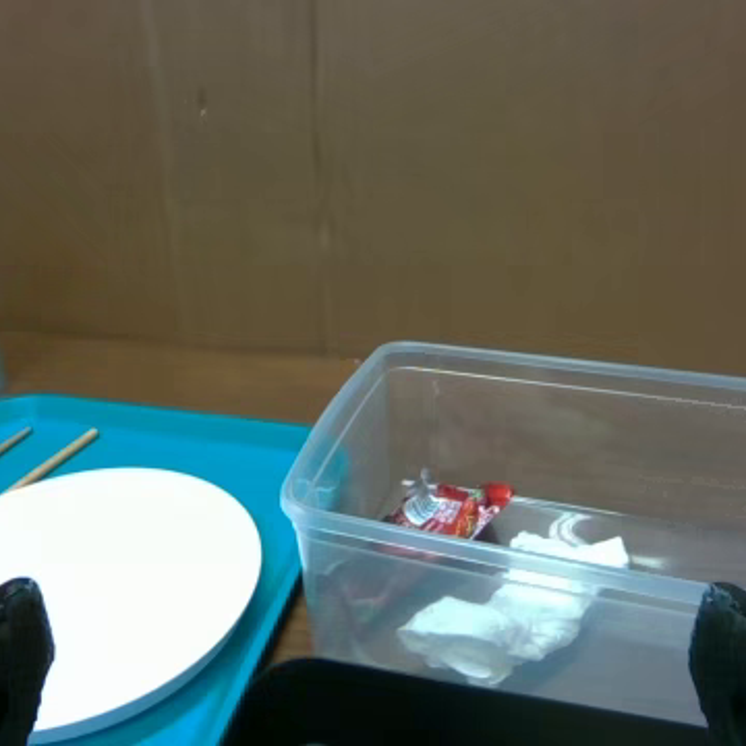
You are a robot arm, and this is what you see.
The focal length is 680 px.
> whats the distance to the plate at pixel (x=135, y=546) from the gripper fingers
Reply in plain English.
The gap from the gripper tips to the plate at pixel (x=135, y=546) is around 31.8 cm.
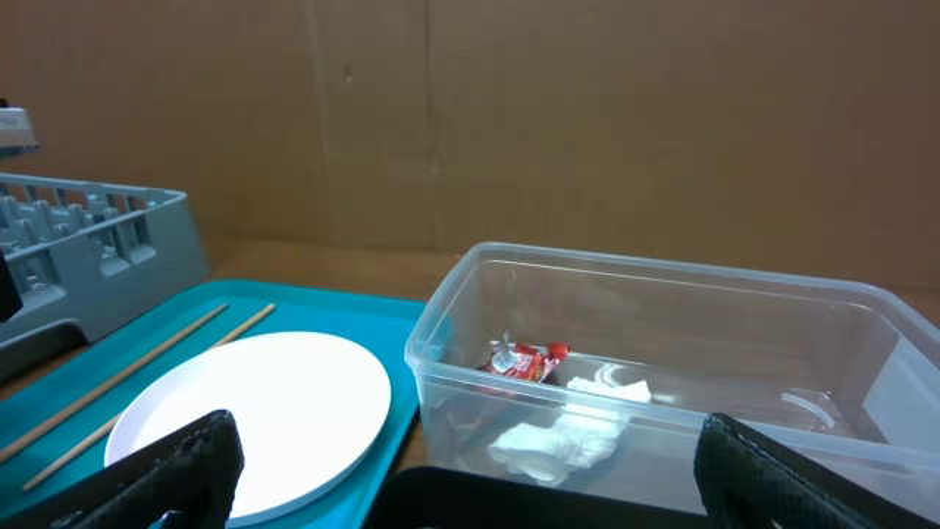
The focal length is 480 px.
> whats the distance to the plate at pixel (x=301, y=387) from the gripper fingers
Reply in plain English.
The gap from the gripper tips to the plate at pixel (x=301, y=387) is around 31.8 cm.
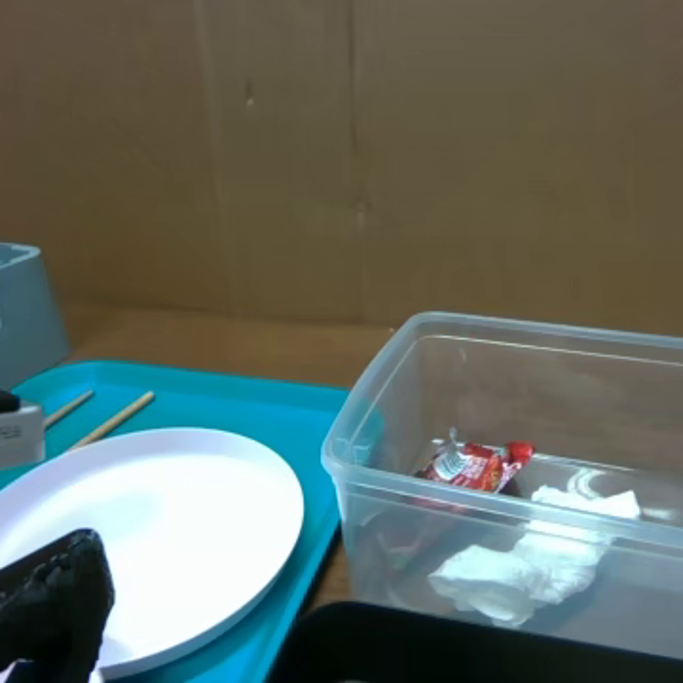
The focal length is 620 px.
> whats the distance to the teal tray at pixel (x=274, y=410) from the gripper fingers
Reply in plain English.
The gap from the gripper tips to the teal tray at pixel (x=274, y=410) is around 40.4 cm.
